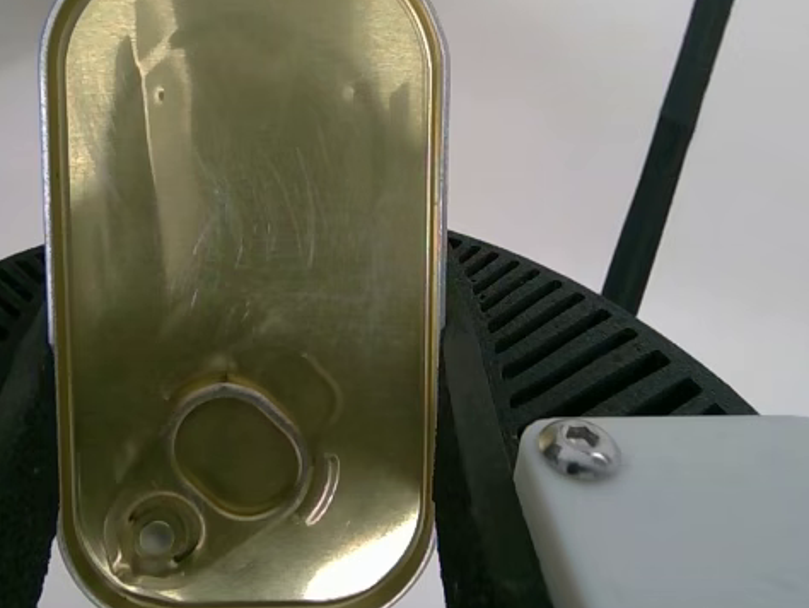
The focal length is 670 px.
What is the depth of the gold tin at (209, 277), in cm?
8.7
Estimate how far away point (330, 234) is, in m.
0.09
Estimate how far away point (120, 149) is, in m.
0.09
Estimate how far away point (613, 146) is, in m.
0.30
